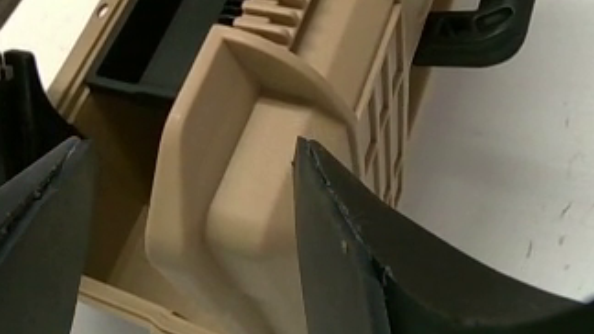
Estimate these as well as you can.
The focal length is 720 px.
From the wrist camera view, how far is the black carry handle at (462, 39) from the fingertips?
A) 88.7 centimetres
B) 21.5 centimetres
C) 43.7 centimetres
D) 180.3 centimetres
B
